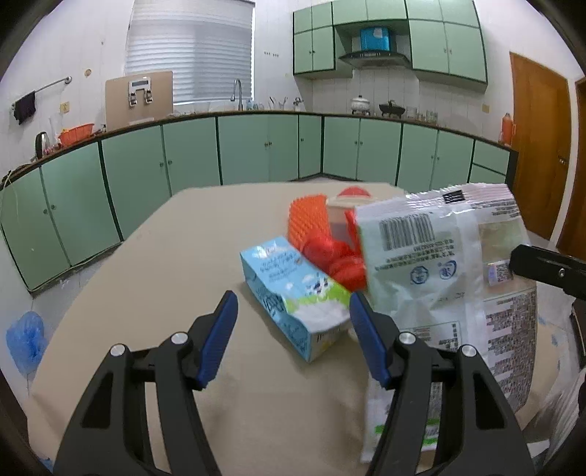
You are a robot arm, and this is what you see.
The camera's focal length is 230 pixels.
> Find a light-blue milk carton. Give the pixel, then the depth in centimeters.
(293, 293), 17.0cm
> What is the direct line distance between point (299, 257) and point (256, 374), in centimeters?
11.0
